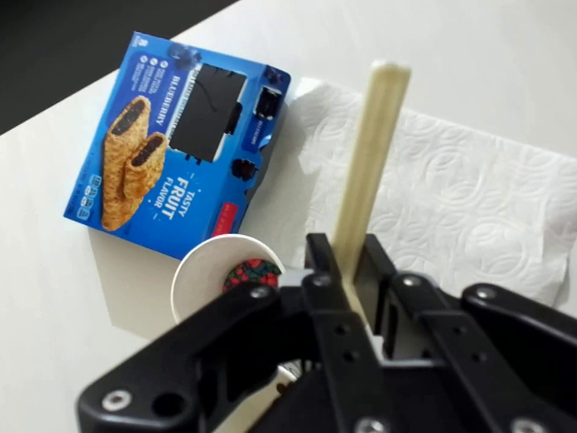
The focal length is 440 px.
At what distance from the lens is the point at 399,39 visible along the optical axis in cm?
43.9

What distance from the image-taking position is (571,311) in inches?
15.25

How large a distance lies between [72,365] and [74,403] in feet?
0.12

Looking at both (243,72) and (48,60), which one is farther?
(48,60)

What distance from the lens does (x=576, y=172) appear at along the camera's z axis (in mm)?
401

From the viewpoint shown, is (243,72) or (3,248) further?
(3,248)

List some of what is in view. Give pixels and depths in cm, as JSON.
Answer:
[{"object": "pale spoon", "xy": [371, 150], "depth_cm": 13.9}, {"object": "cup", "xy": [198, 282], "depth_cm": 34.9}]

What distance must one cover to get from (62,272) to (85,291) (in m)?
0.04

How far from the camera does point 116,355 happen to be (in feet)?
1.41

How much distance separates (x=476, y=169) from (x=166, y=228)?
28.7cm

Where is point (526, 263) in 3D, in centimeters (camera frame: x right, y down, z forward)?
(20.3, 4.0, 39.2)

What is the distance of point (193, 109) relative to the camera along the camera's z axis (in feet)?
1.34

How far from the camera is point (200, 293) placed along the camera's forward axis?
35.7cm

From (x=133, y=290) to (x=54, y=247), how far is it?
10.2cm

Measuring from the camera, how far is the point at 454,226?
1.333ft

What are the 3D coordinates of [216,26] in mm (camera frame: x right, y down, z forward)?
(-78, -203, 466)

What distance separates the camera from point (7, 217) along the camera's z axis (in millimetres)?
465

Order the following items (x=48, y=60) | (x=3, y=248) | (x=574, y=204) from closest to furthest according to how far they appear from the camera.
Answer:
1. (x=574, y=204)
2. (x=3, y=248)
3. (x=48, y=60)
